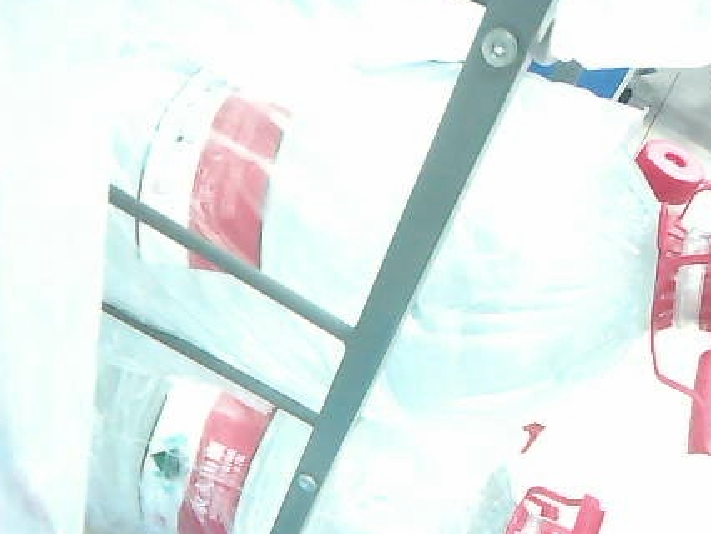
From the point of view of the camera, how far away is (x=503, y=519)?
0.66 m

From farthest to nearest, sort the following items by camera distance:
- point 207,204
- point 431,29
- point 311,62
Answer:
1. point 207,204
2. point 311,62
3. point 431,29

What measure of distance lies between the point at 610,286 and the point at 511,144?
0.10 metres

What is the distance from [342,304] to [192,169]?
0.14 m

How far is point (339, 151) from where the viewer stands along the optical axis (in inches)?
17.21

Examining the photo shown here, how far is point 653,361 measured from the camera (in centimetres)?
45.0

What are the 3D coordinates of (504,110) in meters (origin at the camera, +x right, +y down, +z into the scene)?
(0.056, -0.059, 0.284)

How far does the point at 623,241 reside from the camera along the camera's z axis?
42.2 centimetres

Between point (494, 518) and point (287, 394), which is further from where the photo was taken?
point (494, 518)

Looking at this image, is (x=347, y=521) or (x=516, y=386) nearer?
(x=516, y=386)

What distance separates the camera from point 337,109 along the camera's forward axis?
0.45 metres

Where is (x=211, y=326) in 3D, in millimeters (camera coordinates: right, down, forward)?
(-93, 38, 494)

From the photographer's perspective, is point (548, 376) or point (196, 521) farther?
point (196, 521)

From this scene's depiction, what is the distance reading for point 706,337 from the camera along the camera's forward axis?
468 millimetres

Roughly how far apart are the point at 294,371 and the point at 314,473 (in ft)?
0.21

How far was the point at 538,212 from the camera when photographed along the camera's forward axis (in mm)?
409

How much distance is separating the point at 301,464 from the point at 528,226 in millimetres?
196

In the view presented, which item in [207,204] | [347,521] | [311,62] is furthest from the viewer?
[347,521]

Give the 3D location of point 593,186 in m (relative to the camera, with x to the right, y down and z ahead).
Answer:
(0.135, -0.046, 0.424)

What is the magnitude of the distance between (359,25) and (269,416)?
0.38 m

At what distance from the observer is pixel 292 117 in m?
0.46

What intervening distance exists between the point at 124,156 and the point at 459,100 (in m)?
0.30

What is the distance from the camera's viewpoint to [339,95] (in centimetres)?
44.5
